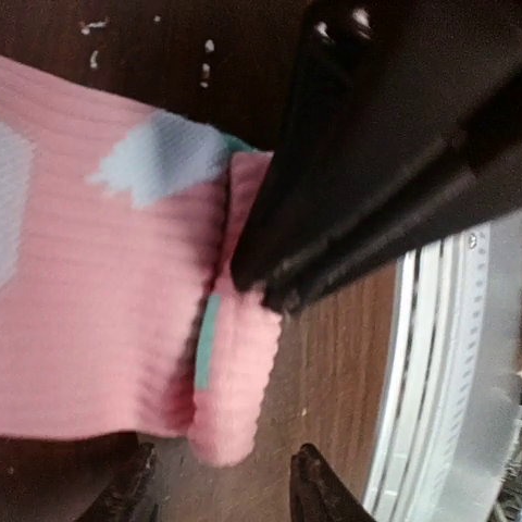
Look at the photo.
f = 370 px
Euclidean distance to the pink sock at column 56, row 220 from fingertips: 77 millimetres
